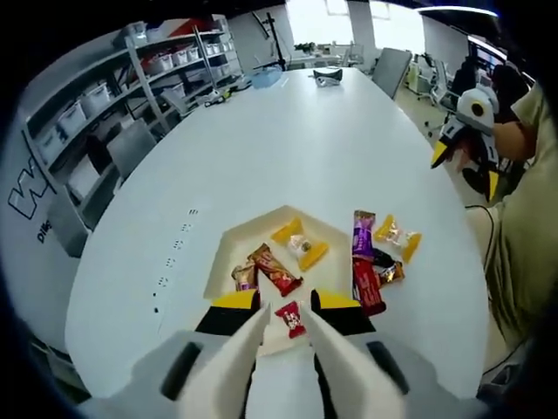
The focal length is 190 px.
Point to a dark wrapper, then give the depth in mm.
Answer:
(385, 267), 221 mm

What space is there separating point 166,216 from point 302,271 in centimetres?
34.9

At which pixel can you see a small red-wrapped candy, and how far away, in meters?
[291,319], 0.195 meters

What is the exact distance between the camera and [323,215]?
30.5 cm

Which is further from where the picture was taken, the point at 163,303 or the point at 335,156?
the point at 335,156

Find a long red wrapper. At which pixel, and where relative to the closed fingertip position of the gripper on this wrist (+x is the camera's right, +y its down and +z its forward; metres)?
[367,286], offset (0.112, 0.049, 0.080)

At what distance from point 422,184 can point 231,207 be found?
400 mm

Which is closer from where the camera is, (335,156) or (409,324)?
(409,324)

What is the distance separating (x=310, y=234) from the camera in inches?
10.69

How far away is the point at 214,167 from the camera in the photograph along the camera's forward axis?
46.9 cm

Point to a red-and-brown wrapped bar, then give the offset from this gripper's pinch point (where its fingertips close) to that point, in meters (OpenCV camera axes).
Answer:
(275,270), offset (-0.007, 0.032, 0.116)

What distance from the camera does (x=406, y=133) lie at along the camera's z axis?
424 mm

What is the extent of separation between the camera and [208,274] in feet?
0.77

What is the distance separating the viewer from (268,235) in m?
0.29

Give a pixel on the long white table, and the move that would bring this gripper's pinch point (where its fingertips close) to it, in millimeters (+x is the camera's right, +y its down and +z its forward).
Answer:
[288, 148], offset (16, -204, 327)

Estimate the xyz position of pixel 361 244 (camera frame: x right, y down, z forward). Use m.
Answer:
(0.112, 0.050, 0.241)

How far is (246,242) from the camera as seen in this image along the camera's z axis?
0.29 m

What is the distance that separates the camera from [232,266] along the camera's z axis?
268 mm

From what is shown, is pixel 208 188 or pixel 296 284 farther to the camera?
pixel 208 188

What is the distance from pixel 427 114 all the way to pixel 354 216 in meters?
3.10

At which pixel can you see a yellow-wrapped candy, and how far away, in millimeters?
[301, 243], 254 millimeters

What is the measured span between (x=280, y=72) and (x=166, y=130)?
1.49m

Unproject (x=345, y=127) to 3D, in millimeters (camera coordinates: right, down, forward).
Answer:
(183, -236, 476)
